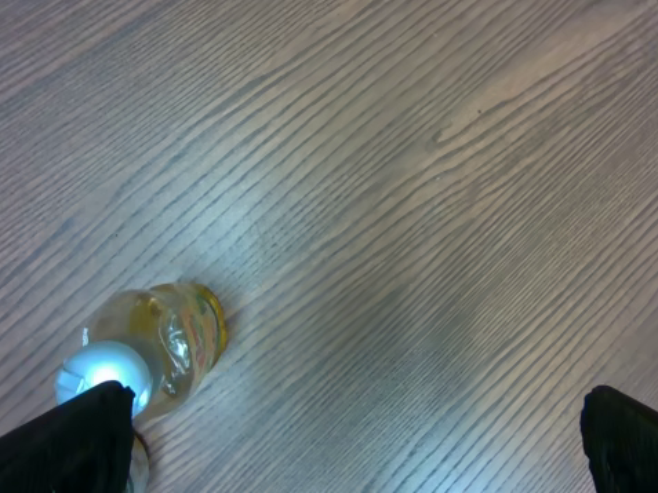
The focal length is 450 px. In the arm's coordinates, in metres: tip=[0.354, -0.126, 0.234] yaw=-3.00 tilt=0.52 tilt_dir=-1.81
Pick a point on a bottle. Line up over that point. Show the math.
Bottle: pixel (141, 349)
Spot straight below the gripper: (302, 307)
Offset right in the image ≈ -0.071 m
Offset up in the image ≈ -0.003 m
Image right, in the arm's axes = (cos(yaw), sin(yaw)) = (cos(-3.00), sin(-3.00)) = (-0.990, -0.141)
Image up, in the arm's axes = (-sin(yaw), cos(yaw)) = (0.141, -0.990)
Move = offset right × image right + offset up × image up = -0.071 × (-0.990, -0.141) + (-0.003) × (0.141, -0.990) = (0.070, 0.013) m
New position = tip + move = (0.354, -0.126) + (0.070, 0.013) = (0.424, -0.113) m
Length of the move = √(0.070² + 0.013²) = 0.071 m
Lined up before moving (within 0.02 m)? 0.071 ≥ 0.02, so no
